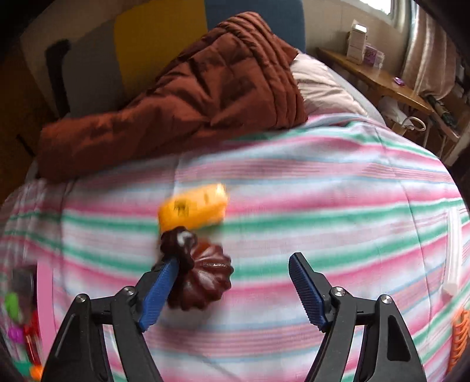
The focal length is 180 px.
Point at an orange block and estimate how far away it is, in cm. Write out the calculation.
Location: (192, 207)
Edge pixels: (157, 217), (228, 200)
Size in pixels = √((228 − 157)² + (217 − 200)²) = 73 px
Real size ≈ 6.8 cm
Distance = focal length × real size ÷ size in pixels = 180 × 6.8 ÷ 73 = 16.8 cm
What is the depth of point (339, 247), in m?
0.158
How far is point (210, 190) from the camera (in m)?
0.166
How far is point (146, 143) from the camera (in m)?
0.201
